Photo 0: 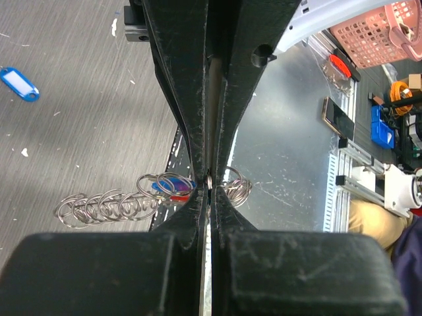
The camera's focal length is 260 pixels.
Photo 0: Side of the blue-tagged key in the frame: left.
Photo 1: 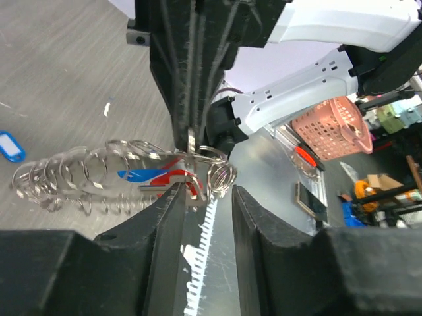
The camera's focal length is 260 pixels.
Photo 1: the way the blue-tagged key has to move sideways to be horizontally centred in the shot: right.
